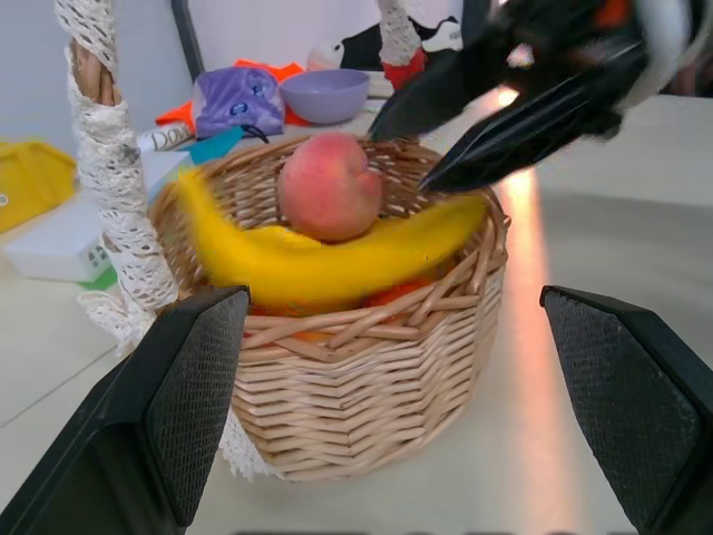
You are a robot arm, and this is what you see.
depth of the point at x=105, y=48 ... 0.133 metres
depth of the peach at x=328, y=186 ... 0.268 metres
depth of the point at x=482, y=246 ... 0.188 metres
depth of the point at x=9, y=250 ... 0.401 metres
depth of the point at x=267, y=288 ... 0.222 metres
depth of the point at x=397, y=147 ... 0.300 metres
